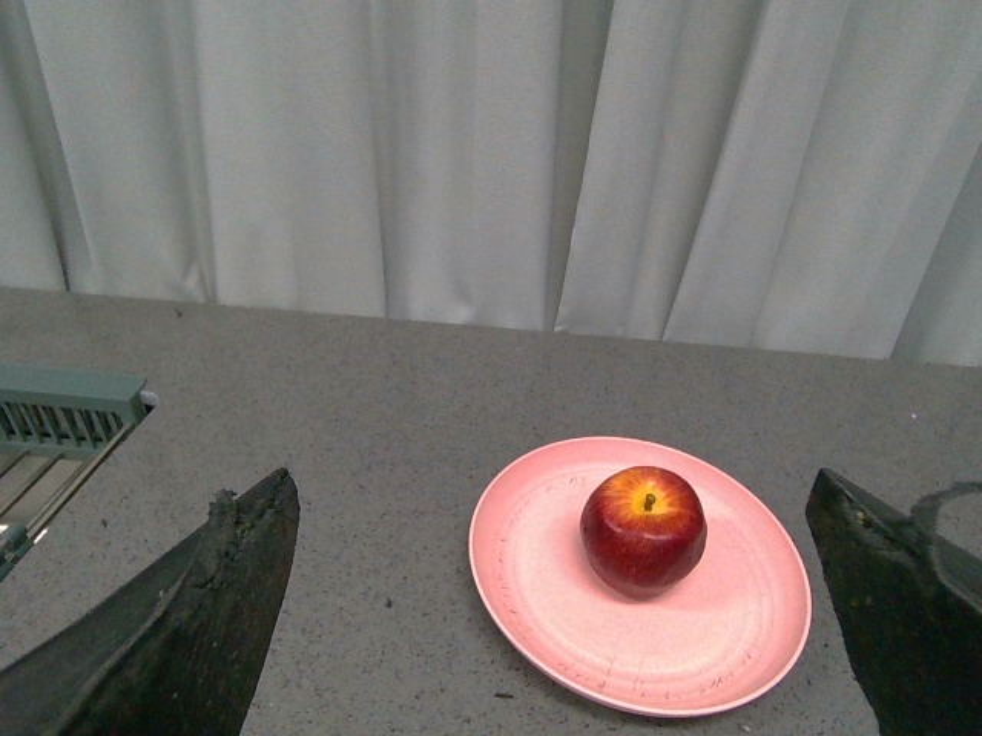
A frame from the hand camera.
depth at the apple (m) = 0.374
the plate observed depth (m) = 0.426
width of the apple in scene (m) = 0.081
